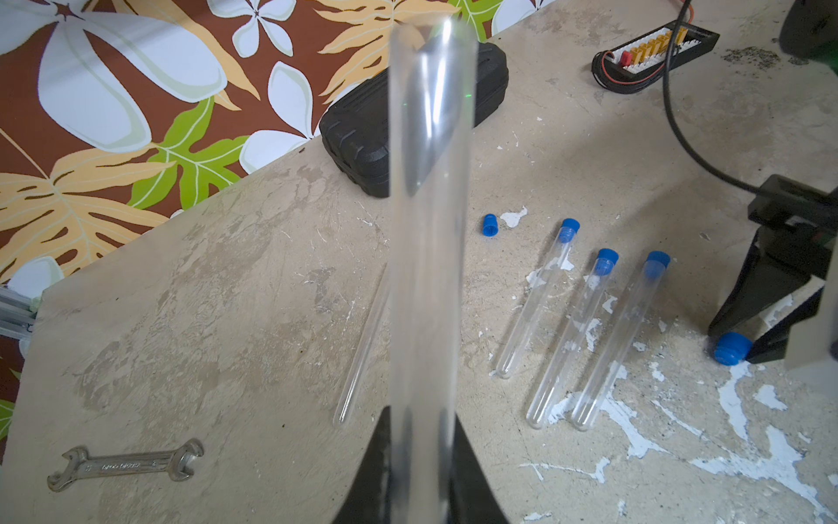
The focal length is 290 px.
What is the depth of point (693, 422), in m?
0.205
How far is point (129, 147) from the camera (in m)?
0.382
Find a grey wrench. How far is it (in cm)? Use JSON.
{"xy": [85, 466], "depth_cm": 26.9}
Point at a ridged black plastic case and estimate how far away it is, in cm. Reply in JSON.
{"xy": [353, 122], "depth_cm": 35.6}
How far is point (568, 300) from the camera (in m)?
0.265
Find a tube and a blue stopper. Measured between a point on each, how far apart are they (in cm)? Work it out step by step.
Tube: pixel (641, 291), depth ~ 25.6 cm
Blue stopper: pixel (734, 344), depth ~ 21.2 cm
Offset in the image plane ~ 4.7 cm
Depth offset = 25.6 - 21.2 = 4.4 cm
Straight-line distance = sqrt(offset in the image plane**2 + depth offset**2) = sqrt(4.7**2 + 4.4**2) = 6.4 cm
